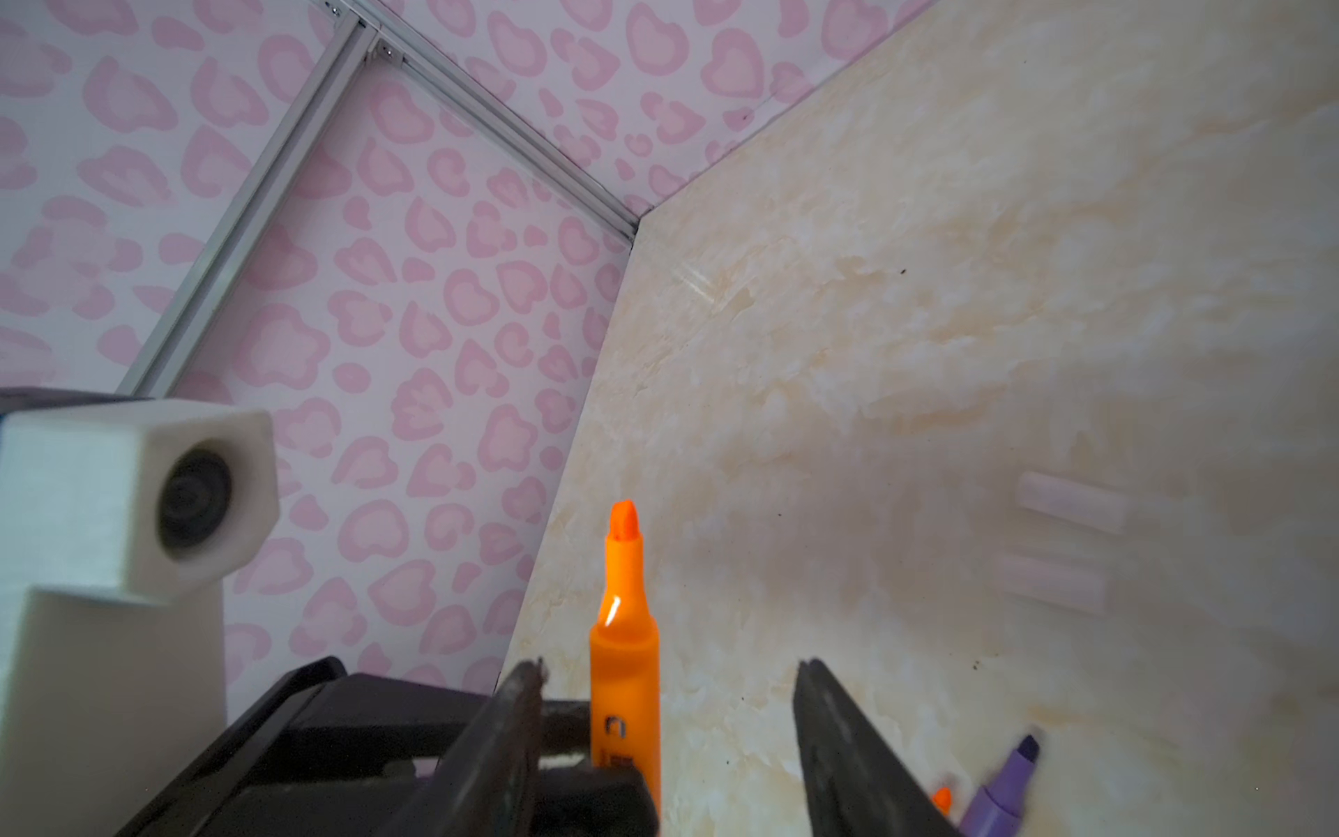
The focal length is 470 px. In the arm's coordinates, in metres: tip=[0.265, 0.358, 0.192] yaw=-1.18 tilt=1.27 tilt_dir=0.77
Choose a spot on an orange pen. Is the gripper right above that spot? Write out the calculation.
Orange pen: pixel (625, 635)
Spot straight below the gripper: (667, 687)
Gap right in the image ≈ 0.000 m
Gap up in the image ≈ 0.008 m
Image right, in the arm's axes = (cos(yaw), sin(yaw)) = (cos(-1.18), sin(-1.18)) = (0.381, -0.925)
Image up, in the arm's axes = (-sin(yaw), cos(yaw)) = (0.925, 0.381)
Move = gap right * image right + gap up * image up = 0.000 * (0.381, -0.925) + 0.008 * (0.925, 0.381) = (0.007, 0.003) m
New position = tip + move = (0.265, 0.358) + (0.007, 0.003) = (0.272, 0.361) m
Length of the move = sqrt(0.007^2 + 0.003^2) = 0.008 m
Lined up (within 0.02 m)? 0.008 < 0.02, so yes
